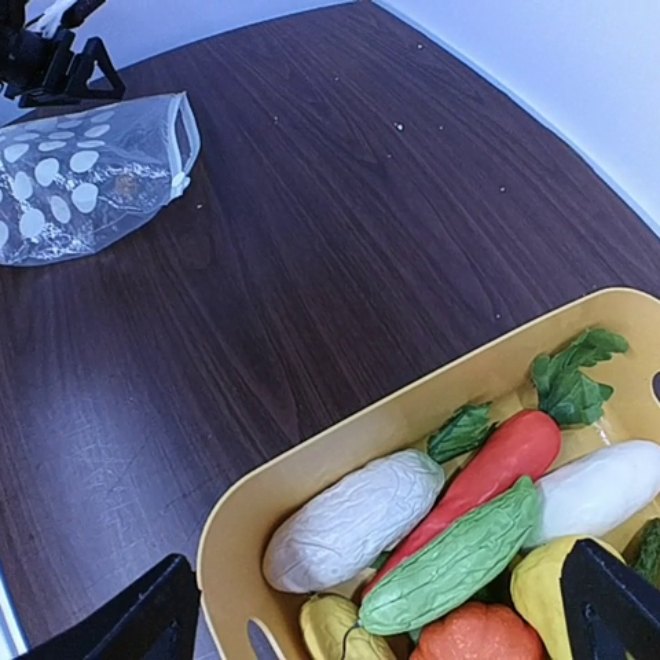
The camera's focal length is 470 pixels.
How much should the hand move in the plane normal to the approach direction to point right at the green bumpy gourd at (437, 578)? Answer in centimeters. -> 3.3 centimeters to the right, 12.4 centimeters down
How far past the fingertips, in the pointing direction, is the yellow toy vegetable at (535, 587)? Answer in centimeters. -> 7.7 centimeters
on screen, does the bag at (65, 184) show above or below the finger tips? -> above
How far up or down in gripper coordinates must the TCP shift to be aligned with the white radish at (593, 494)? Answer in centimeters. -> 10.9 centimeters down
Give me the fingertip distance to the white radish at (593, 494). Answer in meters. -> 0.216 meters
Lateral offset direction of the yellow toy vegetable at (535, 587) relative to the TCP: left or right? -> right
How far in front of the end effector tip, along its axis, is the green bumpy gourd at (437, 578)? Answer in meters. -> 0.087 meters
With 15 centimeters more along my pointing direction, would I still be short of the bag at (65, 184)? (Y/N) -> Y
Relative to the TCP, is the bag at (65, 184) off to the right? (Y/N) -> N
